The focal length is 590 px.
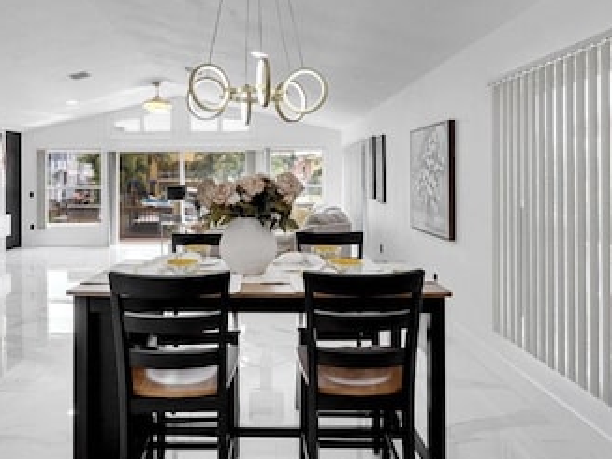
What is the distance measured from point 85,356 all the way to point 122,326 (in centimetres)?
45

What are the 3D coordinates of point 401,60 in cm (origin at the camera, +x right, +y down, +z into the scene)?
(81, -145, 497)

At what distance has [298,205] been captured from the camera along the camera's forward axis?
35.0 ft

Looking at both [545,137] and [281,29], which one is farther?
[281,29]

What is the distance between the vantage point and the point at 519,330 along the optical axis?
3.57 metres

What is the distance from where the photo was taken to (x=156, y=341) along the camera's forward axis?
2.66 m

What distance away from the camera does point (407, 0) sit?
347cm

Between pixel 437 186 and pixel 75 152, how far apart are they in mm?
8148

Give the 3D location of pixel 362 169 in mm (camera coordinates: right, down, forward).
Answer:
(838, -928, 8886)

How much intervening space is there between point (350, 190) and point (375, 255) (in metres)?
2.15

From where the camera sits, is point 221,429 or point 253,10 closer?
point 221,429

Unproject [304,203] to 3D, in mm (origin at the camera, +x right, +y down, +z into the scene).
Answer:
(-50, -531, 11274)

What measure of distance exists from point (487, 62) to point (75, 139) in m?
8.85

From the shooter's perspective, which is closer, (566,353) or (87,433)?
(87,433)

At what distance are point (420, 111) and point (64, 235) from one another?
7.78 meters

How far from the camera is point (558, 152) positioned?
2975 mm

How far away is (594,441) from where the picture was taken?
9.38 feet

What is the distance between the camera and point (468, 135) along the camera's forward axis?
4281mm

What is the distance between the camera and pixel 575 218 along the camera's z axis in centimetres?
282

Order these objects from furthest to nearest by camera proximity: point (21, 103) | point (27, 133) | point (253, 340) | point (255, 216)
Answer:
point (27, 133) > point (21, 103) > point (253, 340) > point (255, 216)

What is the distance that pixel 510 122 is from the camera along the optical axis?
139 inches

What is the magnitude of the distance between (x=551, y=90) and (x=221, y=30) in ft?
10.9

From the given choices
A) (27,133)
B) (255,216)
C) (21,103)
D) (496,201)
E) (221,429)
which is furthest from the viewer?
(27,133)
